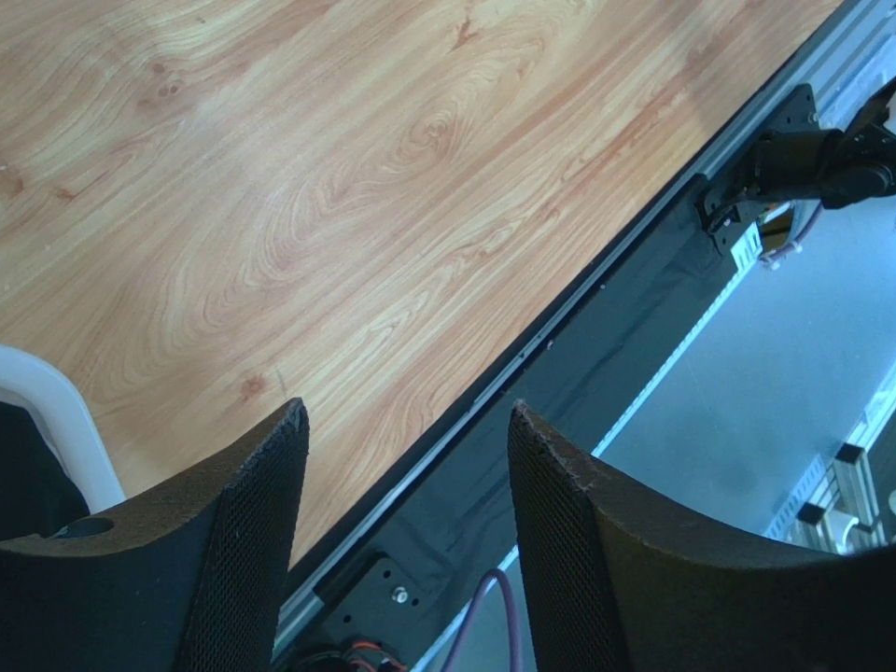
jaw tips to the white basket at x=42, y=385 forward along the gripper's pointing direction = 3.9 centimeters
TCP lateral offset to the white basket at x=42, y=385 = 12.6 centimeters to the left
